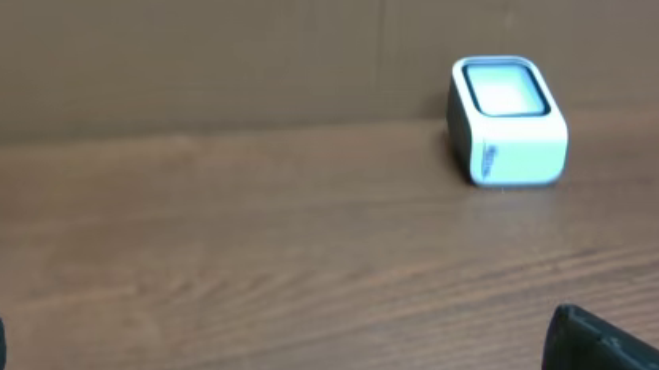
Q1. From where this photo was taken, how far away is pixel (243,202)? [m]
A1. 0.480 m

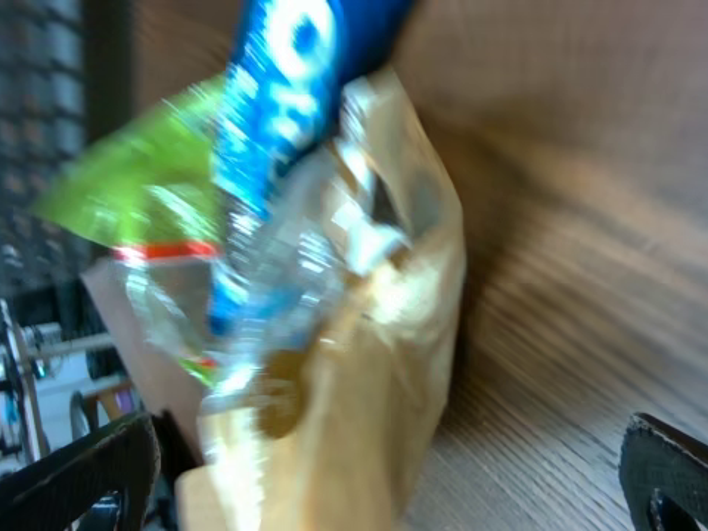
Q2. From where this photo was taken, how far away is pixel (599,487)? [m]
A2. 0.139 m

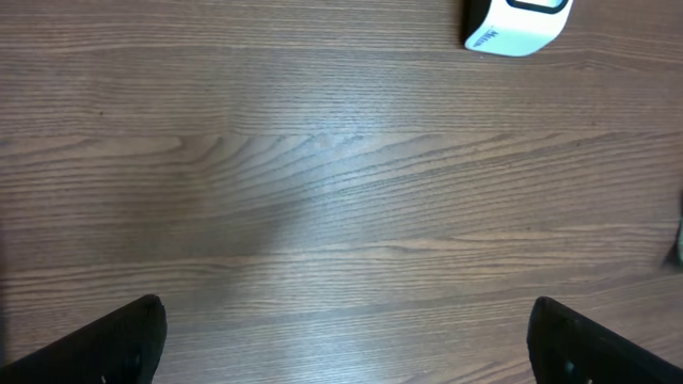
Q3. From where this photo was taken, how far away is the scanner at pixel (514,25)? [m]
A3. 0.345 m

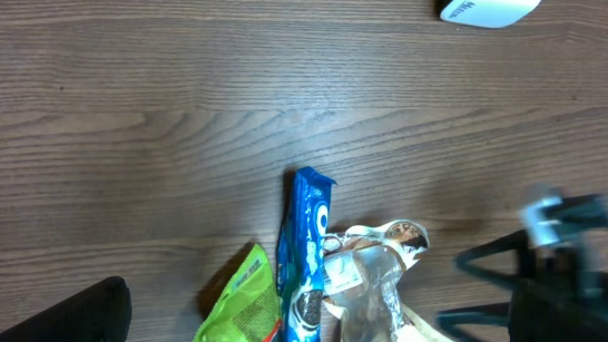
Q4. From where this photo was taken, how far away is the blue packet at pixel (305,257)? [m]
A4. 0.332 m

